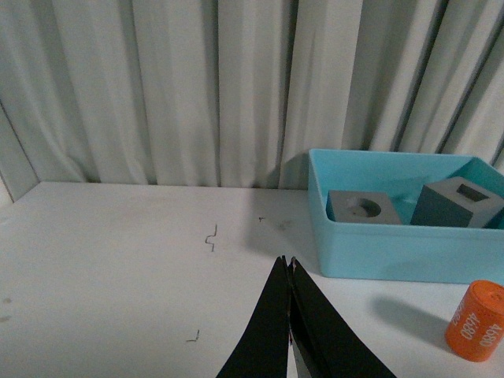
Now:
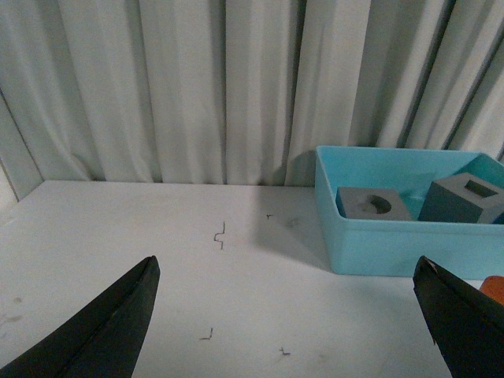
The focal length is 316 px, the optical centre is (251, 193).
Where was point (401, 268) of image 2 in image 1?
[391, 271]
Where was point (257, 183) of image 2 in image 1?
[250, 186]
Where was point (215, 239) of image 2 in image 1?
[206, 242]
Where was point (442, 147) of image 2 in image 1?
[436, 150]
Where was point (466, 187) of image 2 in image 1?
[458, 191]
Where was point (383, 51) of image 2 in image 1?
[376, 55]
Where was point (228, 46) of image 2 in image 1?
[221, 50]
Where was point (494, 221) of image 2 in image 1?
[484, 226]
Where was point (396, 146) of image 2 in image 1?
[389, 148]
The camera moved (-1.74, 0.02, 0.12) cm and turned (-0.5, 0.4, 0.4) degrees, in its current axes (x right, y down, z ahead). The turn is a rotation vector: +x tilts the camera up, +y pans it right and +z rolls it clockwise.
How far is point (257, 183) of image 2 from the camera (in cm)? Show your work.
Same point in image 1: (250, 186)
Lens distortion: small
Without the rotation = (250, 186) rotated by (0.5, -0.4, -0.4) degrees = (248, 183)
Disparity in x = 248 - 257 = -9 px, too small to triangulate
Estimated depth ≈ 66.4 cm
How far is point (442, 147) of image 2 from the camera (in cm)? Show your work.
Same point in image 1: (436, 150)
Lens distortion: small
Without the rotation = (436, 150) rotated by (0.5, -0.4, -0.4) degrees = (433, 146)
Disparity in x = 433 - 442 = -9 px, too small to triangulate
Estimated depth ≈ 60.9 cm
